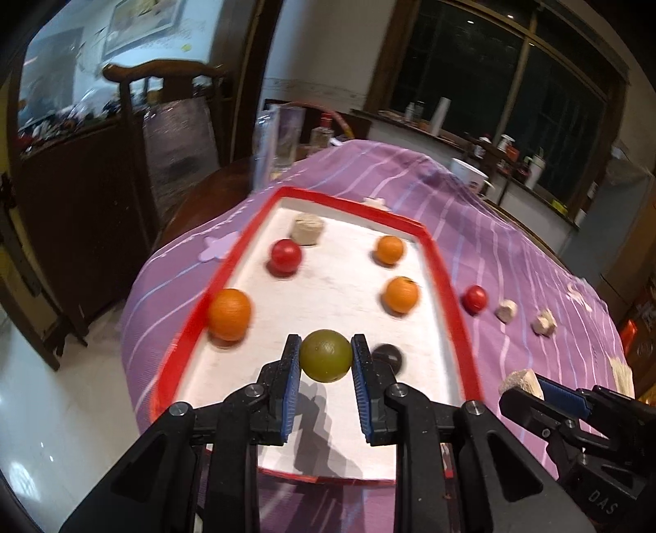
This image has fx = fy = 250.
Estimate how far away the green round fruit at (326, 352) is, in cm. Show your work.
Actual size ≈ 2.5 cm
Endpoints: (326, 329), (326, 383)
Size in pixels = 383 - 329 = 54 px
Depth = focal length × actual size / size in pixels = 250 × 2.5 / 54 = 11.6 cm
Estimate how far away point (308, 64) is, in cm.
128.4
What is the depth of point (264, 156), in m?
0.364
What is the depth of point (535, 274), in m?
0.392
